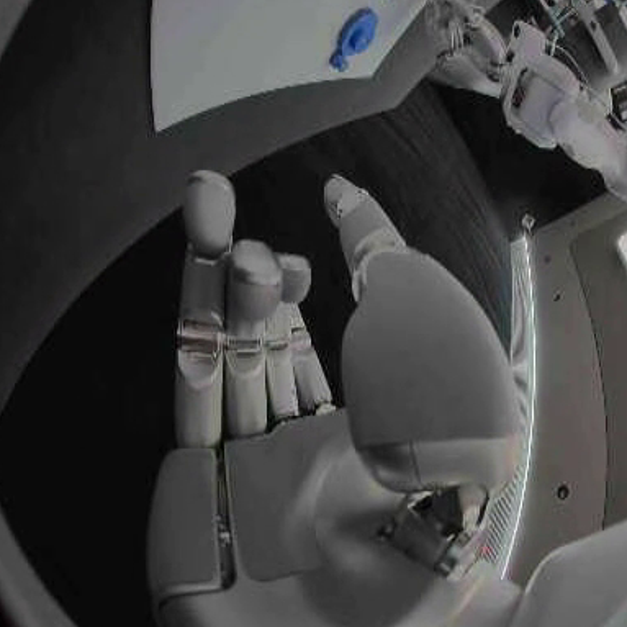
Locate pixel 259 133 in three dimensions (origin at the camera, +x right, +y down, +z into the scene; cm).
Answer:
(-8.2, -20.3, 26.9)

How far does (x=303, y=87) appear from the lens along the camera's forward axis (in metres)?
0.242

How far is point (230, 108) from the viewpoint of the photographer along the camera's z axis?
0.191 m

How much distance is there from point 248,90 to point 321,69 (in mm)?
118

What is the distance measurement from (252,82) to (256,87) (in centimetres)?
1.0

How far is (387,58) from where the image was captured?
294 mm

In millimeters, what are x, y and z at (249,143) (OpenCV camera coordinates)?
(-96, -192, 272)

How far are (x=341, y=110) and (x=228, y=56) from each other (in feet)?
1.121

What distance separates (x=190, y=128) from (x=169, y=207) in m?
0.101

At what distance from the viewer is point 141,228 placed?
0.228 m

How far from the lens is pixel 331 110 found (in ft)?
1.177

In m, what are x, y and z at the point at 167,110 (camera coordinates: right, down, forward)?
(-0.126, -0.129, 0.130)

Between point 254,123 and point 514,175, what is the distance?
342.1cm

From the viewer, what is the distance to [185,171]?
0.218 meters

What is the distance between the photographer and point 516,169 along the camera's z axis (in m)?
1.838

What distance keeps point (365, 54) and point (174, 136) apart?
29.8cm

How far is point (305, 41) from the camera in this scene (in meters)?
0.162

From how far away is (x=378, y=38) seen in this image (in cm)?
21.8
